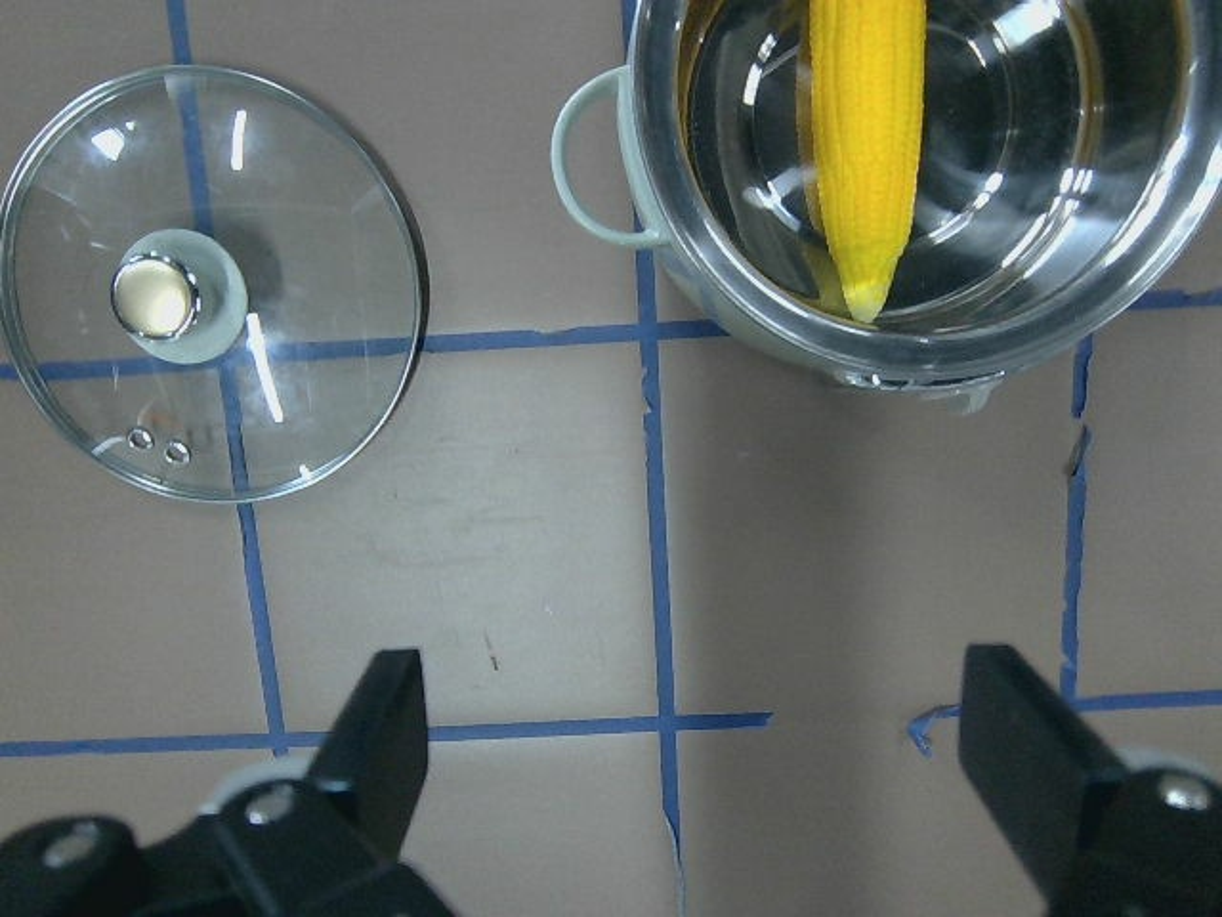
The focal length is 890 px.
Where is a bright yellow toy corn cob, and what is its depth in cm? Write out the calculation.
Position in the image: (867, 42)
Endpoints: (816, 161), (919, 161)
Size in the image = 919 − 816 = 103 px
True size ≈ 3.8 cm
Distance from the camera = focal length × true size ÷ size in the image = 890 × 3.8 ÷ 103 = 32.8 cm
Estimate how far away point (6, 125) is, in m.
0.477
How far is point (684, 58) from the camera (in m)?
0.349
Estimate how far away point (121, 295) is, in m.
0.422
